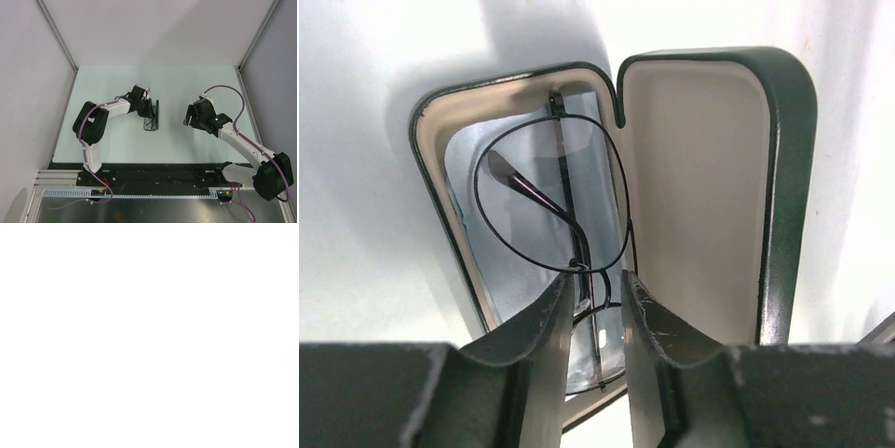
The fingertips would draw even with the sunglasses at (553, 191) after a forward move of 17 millimeters.
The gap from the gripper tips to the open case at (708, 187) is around 66 millimeters.
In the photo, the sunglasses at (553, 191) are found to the left of the gripper.
